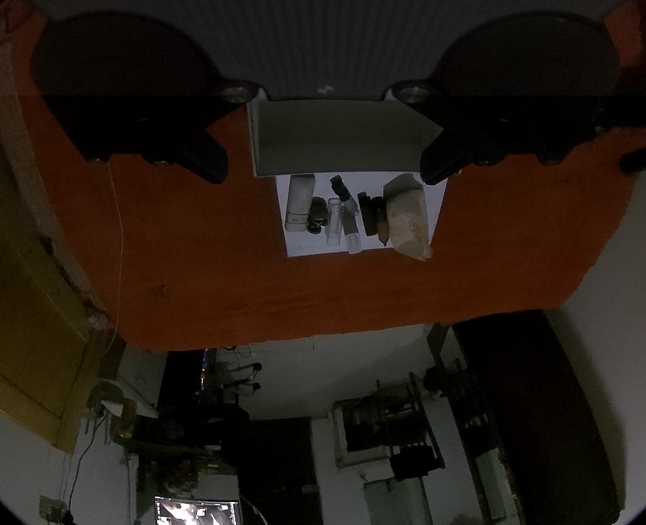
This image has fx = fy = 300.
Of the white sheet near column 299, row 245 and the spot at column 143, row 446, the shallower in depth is the white sheet near column 299, row 245.
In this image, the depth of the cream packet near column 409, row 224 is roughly 649 mm.
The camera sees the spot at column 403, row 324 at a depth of 1033 mm.
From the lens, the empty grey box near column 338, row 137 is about 572 mm away.
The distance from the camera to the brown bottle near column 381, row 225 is 663 mm.
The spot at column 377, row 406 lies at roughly 2851 mm from the camera.
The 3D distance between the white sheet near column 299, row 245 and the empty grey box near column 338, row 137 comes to 268 mm.
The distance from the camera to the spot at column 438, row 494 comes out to 2172 mm.
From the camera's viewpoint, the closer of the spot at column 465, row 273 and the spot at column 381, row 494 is the spot at column 465, row 273.
